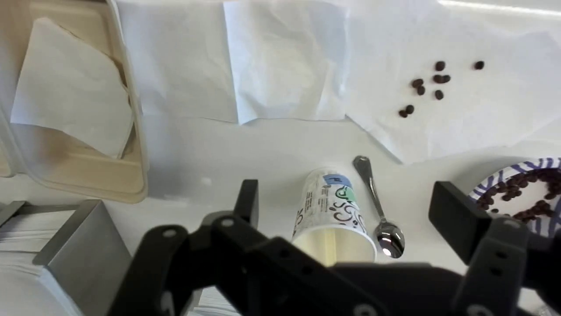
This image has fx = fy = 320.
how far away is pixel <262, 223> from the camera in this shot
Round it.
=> The camera is 18 inches from pixel <262, 223>.
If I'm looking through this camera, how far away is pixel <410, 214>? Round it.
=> 17 inches from the camera.
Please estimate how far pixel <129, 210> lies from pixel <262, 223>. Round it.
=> About 8 inches, straight-line.
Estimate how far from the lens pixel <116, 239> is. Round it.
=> Roughly 19 inches from the viewpoint.
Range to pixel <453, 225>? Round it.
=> About 5 inches from the camera.
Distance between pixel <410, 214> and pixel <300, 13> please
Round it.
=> Just about 11 inches.
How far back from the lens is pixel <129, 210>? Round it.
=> Somewhere near 18 inches.
